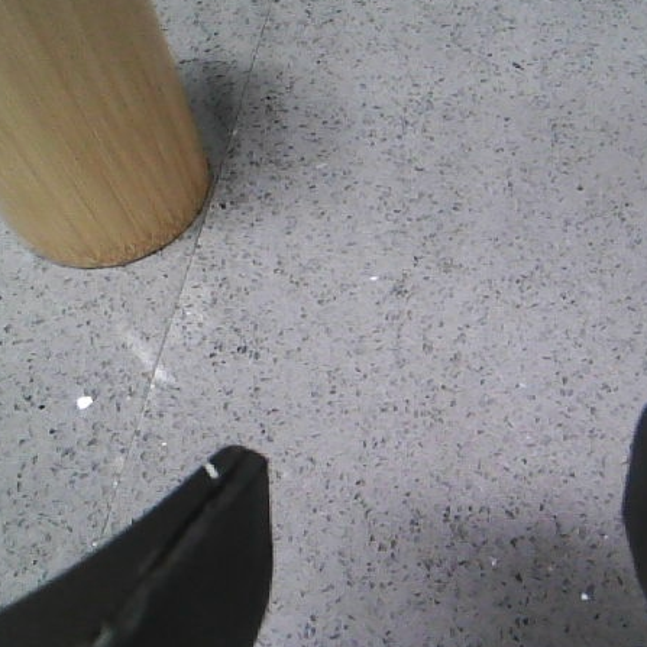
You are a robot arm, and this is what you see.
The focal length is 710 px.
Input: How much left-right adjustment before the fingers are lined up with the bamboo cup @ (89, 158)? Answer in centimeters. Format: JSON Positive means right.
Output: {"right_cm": -11.3}
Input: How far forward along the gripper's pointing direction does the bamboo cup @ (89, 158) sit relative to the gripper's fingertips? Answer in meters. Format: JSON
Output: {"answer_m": 0.133}
